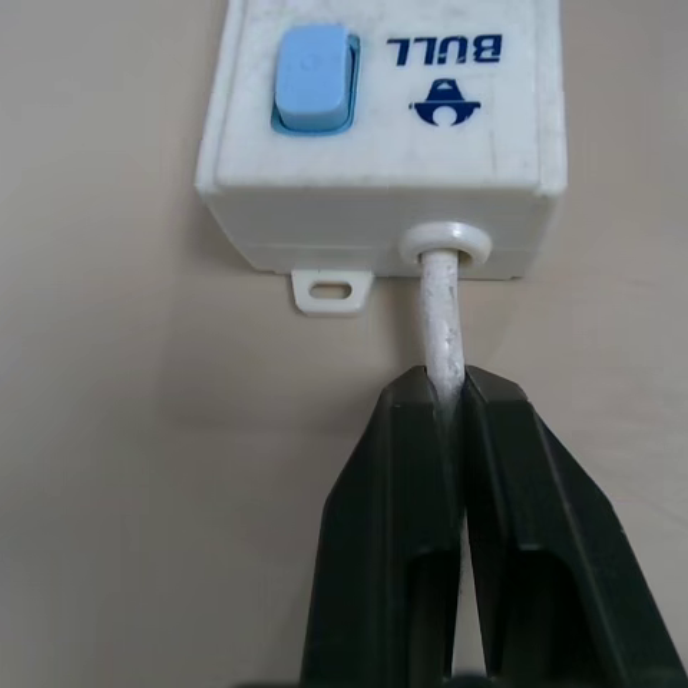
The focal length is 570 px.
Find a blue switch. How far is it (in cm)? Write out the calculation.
Pixel: (317, 70)
Edges: (277, 77), (353, 81)
Size in pixels = sqrt((353 - 277)^2 + (81 - 77)^2) = 76 px
Physical size: about 1.2 cm
Distance from the camera = focal length * physical size / size in pixels = 570 * 1.2 / 76 = 9.0 cm
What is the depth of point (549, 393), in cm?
11.3
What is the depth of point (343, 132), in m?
0.091
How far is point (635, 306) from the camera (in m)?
0.117
